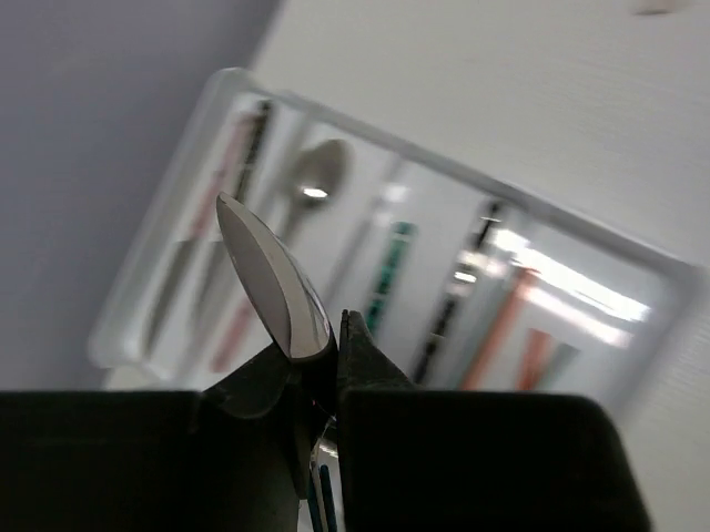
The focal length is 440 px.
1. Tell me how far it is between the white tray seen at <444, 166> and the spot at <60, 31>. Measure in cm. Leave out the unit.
26.3
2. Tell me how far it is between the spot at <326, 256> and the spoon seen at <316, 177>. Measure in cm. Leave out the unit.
6.3
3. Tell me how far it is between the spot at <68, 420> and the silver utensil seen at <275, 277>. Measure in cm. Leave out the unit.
7.7
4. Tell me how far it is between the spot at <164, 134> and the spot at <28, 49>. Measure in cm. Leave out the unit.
11.7
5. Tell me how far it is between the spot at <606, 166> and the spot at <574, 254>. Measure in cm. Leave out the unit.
6.2
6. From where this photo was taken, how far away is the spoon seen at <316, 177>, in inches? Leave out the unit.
13.5
